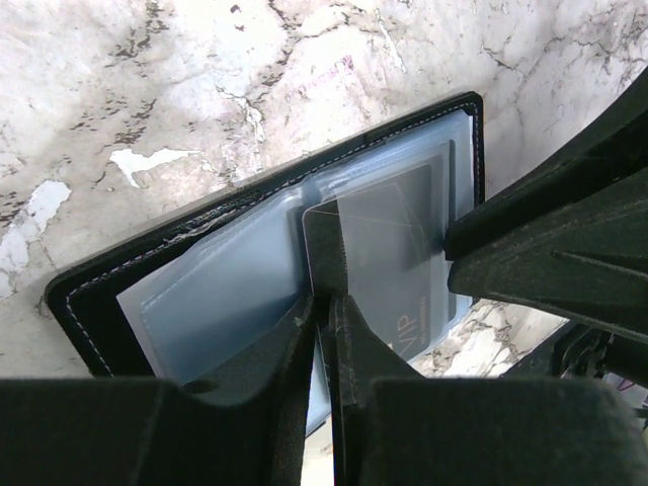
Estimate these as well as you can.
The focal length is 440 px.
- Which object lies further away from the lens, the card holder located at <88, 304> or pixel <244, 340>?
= pixel <244, 340>
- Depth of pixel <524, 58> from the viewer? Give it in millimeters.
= 192
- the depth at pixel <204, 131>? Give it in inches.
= 4.5
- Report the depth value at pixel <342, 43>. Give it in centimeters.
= 13.3
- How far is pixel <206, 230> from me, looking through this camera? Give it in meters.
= 0.121
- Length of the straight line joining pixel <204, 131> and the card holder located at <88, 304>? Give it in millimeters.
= 51
